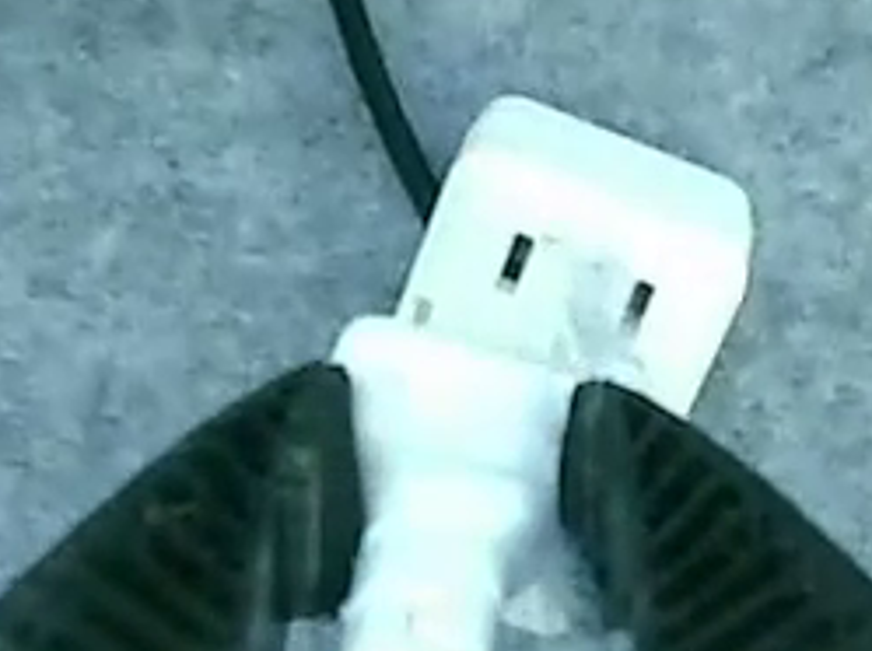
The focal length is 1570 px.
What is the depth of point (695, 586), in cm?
10.5
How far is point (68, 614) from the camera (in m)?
0.098
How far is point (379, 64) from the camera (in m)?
0.163
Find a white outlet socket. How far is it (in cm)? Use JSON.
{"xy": [590, 253], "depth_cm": 14.9}
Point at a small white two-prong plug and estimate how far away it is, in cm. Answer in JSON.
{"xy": [436, 523], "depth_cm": 12.1}
